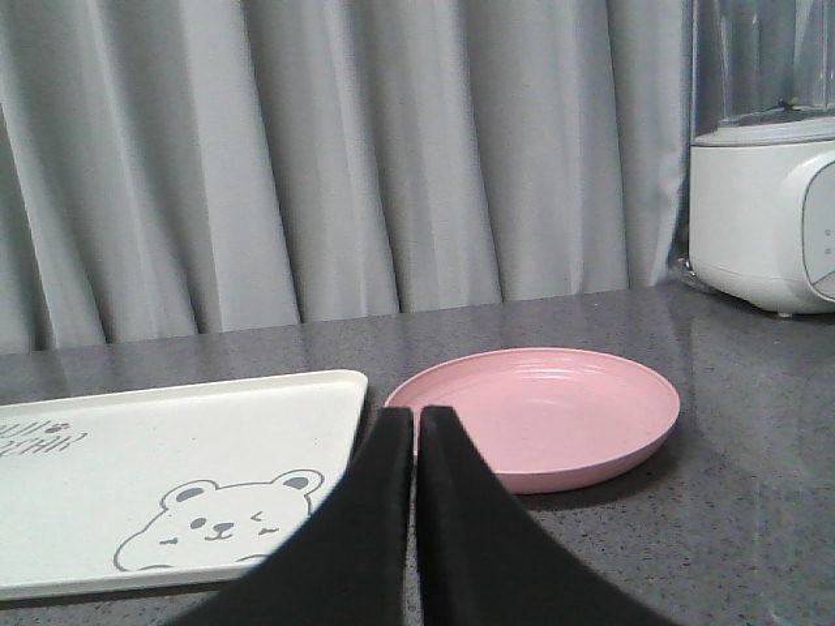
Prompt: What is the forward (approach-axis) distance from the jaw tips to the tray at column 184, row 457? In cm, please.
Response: 30.6 centimetres

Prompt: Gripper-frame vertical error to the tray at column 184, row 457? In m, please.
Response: down: 0.215 metres

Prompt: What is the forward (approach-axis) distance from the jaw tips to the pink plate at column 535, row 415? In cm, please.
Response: 30.7 centimetres

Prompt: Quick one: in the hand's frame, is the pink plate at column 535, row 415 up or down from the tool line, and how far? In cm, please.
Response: down: 18.2 centimetres

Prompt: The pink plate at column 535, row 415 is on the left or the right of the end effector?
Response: right

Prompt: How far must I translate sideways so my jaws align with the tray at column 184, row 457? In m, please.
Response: left: 0.168 metres

